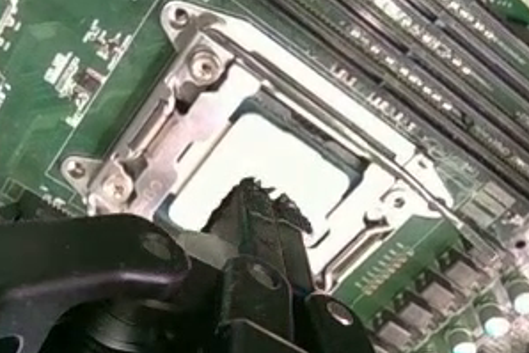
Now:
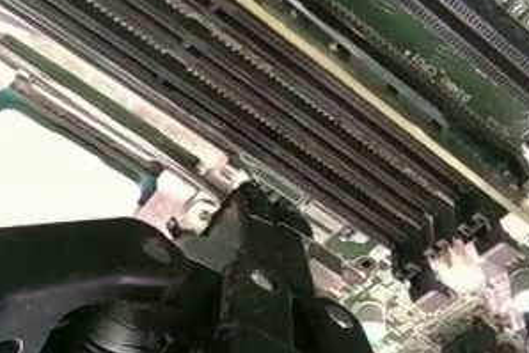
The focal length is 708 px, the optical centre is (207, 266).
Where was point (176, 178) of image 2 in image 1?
[380, 170]
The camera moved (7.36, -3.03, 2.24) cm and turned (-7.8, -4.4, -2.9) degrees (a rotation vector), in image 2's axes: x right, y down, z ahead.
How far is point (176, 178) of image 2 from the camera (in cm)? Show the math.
In image 1: (380, 170)
Lens distortion: small
Corrected for the turn = (380, 170) rotated by (7.8, 4.4, 2.9) degrees = (452, 77)
Shift in x = 452 - 176 = 276 px
Pixels from centre = 452 - 207 = 245 px
Depth = (focal length * move right - pixels from centre * move ahead) / shift = (708 * 7.36 - 245 * 2.24) / 276 = (5210.88 - 548.8) / 276 = 4662.08 / 276 = 16.9 cm
